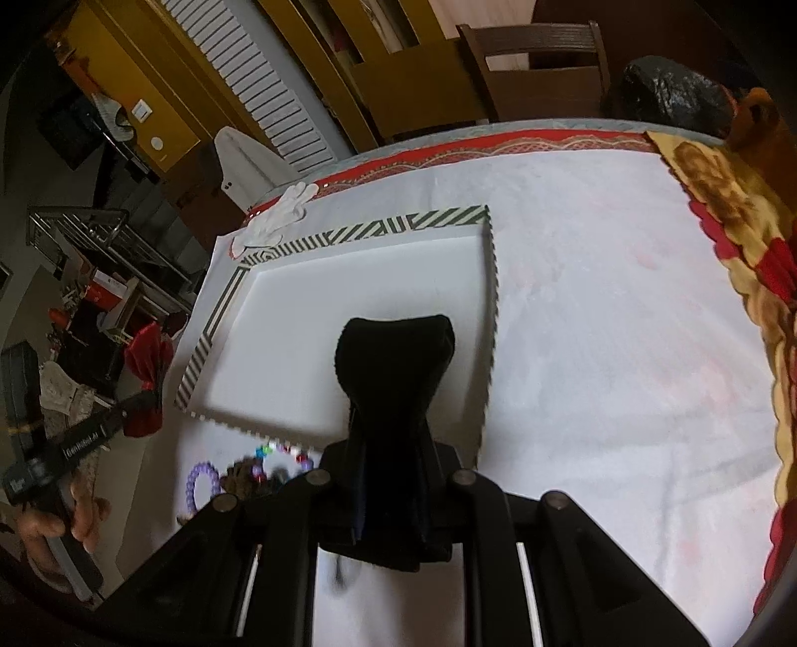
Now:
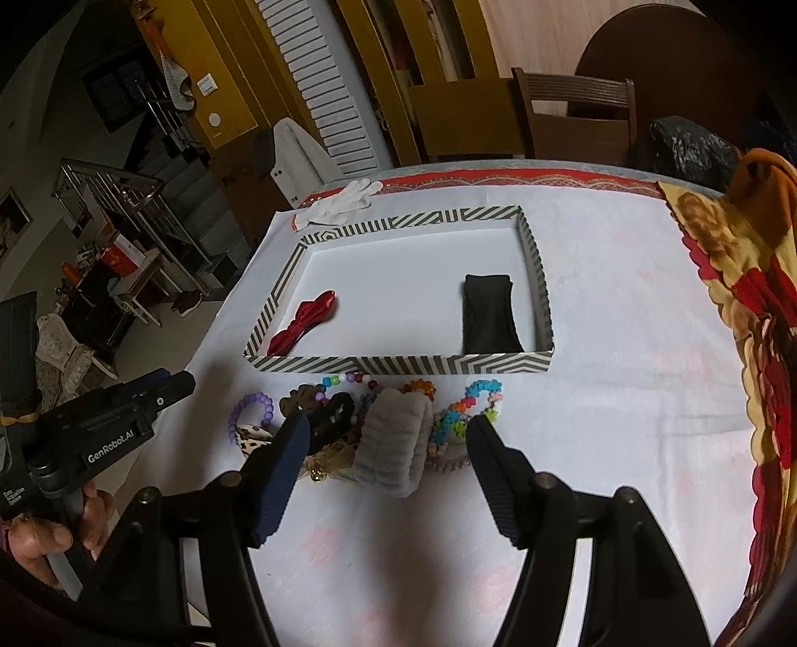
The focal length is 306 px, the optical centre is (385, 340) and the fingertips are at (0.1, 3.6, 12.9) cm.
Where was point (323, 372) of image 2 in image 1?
[256, 436]
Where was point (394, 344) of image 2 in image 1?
[325, 402]
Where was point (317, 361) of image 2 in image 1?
[250, 420]
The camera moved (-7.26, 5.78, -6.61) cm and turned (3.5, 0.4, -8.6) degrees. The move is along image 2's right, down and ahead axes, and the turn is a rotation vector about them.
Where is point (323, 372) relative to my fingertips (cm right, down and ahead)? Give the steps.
Same point in image 1: (256, 436)
Lens distortion: too large to triangulate
Estimated depth ≈ 32.0 cm
Right of the camera = (x − centre x) × depth / focal length = (323 − 385) × 32.0 / 306 = -6.5 cm
Down from the camera = (y − centre y) × depth / focal length = (372 − 340) × 32.0 / 306 = 3.3 cm
From the fingertips = (right, down, depth) − fingertips = (-6.5, 3.3, 32.0) − (0.1, 3.6, 12.9) = (-6.6, -0.3, 19.1) cm
Would closing now pinch that exact spot? no
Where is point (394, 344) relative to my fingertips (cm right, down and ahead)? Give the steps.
Same point in image 1: (325, 402)
Lens distortion: small
Corrected for the turn = (325, 402) rotated by (-3.5, -0.4, 8.6) degrees = (312, 412)
Shift in x = 312 − 394 = -82 px
Pixels from centre = 312 − 385 = -73 px
Depth = (focal length × move right − pixels from centre × move ahead) / shift = (306 × (-7.26) − (-73) × (-6.61)) / (-82) = (-2221.56 − 482.53) / (-82) = -2704.09 / (-82) = 33.0 cm
Right of the camera = (x − centre x) × depth / focal length = (394 − 385) × 33.0 / 306 = 1.0 cm
Down from the camera = (y − centre y) × depth / focal length = (344 − 340) × 33.0 / 306 = 0.4 cm
From the fingertips = (right, down, depth) − fingertips = (1.0, 0.4, 33.0) − (0.1, 3.6, 12.9) = (0.9, -3.2, 20.1) cm
Would closing now pinch that exact spot? no
